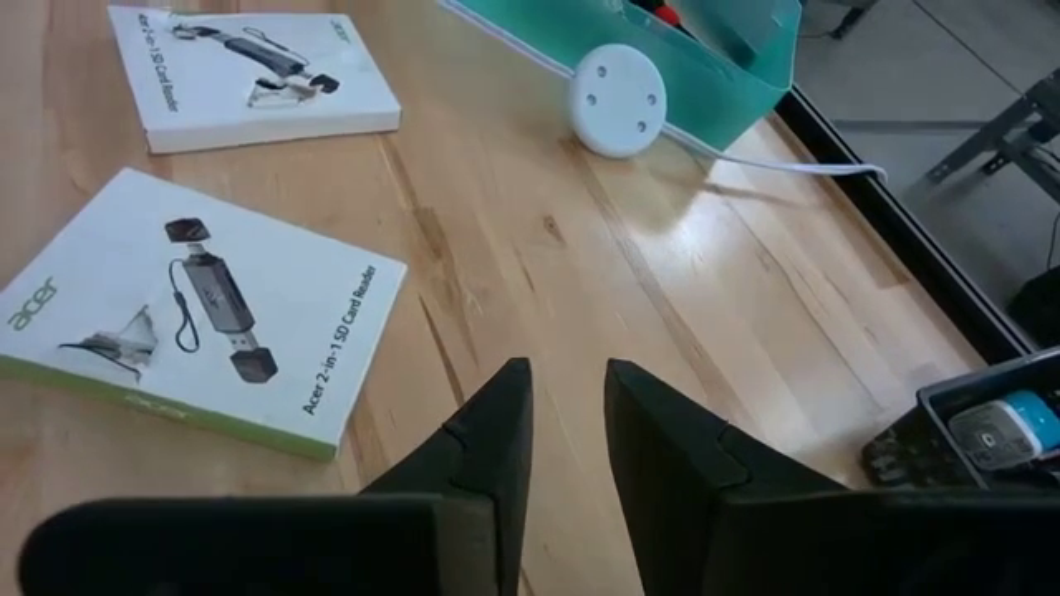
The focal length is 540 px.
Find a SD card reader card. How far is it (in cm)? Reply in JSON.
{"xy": [201, 315], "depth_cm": 18.7}
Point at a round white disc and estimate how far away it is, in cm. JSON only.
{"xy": [616, 100], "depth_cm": 33.3}
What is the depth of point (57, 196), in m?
0.209
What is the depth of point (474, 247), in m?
0.267
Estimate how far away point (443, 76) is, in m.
0.334
